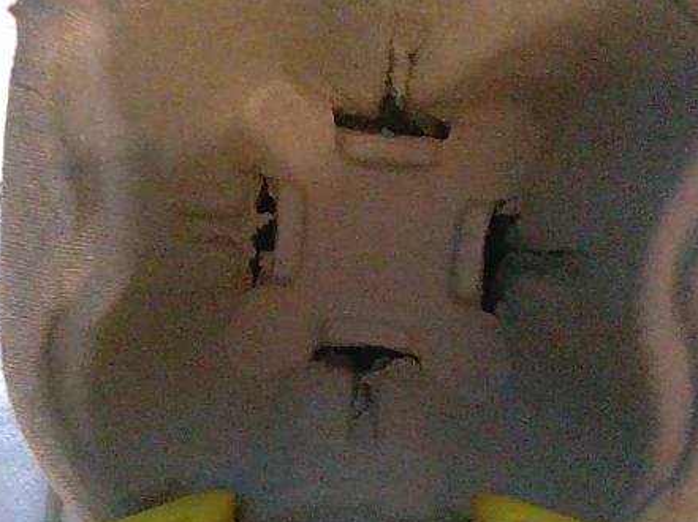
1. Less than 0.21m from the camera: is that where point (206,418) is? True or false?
True.
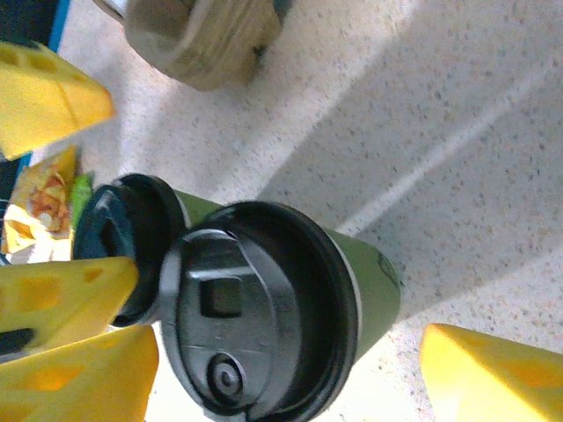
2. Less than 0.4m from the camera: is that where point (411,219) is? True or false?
True.
